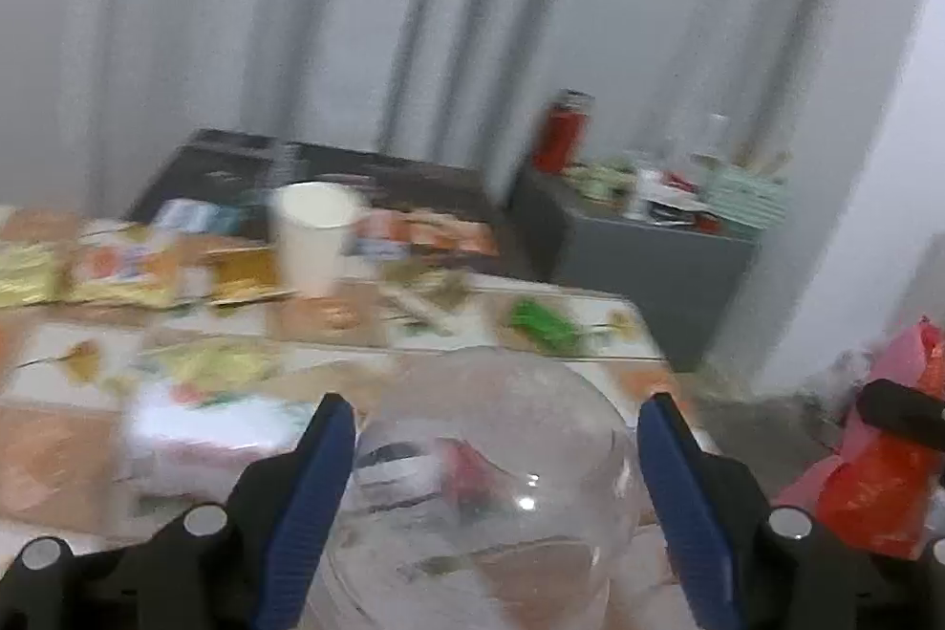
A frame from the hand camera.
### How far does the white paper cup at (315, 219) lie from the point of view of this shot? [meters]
0.478m.

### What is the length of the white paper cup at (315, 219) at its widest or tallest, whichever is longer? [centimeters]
9.6cm.

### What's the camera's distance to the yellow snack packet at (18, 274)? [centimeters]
36.6cm.

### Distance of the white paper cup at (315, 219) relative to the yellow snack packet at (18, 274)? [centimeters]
26.7cm.

